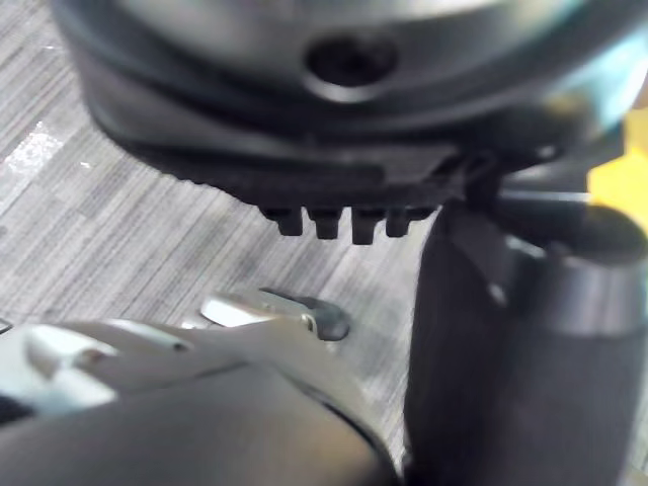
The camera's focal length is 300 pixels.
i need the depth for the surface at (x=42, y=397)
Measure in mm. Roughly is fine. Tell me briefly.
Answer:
Somewhere near 67 mm.
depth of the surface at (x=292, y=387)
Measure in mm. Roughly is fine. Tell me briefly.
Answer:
Looks like 112 mm.
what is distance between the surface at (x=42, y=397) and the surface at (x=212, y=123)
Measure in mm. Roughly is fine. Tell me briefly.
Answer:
Straight line: 73 mm.
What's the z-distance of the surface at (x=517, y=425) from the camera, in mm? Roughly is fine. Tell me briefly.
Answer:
The depth is 42 mm.
